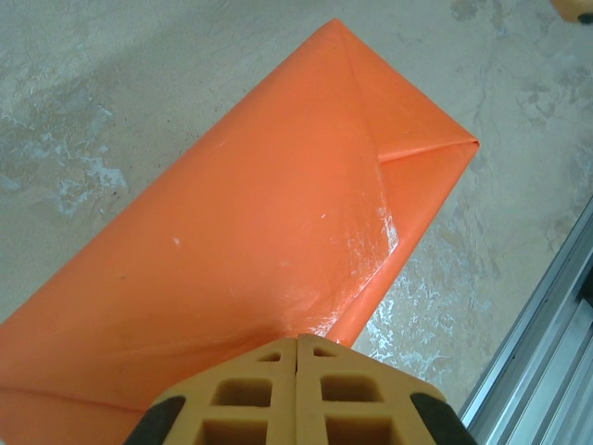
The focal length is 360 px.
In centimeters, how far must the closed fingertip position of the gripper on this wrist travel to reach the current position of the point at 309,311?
1.1

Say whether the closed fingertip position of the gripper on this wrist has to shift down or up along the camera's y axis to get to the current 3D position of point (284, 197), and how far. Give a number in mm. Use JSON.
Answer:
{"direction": "up", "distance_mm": 41}

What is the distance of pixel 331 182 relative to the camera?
10.3 centimetres

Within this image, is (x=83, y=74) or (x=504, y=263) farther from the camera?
(x=504, y=263)

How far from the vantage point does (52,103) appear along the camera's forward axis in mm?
223

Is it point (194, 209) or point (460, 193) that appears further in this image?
point (460, 193)

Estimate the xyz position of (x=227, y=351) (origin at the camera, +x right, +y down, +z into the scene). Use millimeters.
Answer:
(-16, 33, 90)

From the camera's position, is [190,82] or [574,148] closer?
[190,82]

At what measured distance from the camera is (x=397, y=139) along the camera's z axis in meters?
0.11

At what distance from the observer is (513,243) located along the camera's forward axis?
1.089 ft

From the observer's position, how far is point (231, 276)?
0.305 feet

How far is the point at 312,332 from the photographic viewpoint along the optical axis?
95mm

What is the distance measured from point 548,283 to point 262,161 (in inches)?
13.96

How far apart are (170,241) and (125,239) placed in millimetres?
11

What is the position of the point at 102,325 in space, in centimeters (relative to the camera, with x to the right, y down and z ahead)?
(-4.5, 2.5, 8.6)

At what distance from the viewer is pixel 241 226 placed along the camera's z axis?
3.77 inches

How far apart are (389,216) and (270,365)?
55 millimetres

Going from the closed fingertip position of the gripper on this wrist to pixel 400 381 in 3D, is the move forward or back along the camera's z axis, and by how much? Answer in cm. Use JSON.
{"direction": "back", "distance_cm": 2.7}

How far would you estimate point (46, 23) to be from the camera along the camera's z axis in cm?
23.0

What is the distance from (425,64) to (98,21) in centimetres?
27.1

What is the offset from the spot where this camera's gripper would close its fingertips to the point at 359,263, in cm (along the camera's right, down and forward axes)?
(1.8, -2.2, 0.7)

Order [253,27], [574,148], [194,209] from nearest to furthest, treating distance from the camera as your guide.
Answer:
1. [194,209]
2. [253,27]
3. [574,148]

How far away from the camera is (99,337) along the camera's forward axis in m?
0.09

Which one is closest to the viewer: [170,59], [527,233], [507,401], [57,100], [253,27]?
[57,100]

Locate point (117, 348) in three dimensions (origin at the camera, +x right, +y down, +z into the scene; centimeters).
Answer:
(-4.2, 3.1, 8.6)

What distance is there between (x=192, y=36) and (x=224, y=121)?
19.6 centimetres
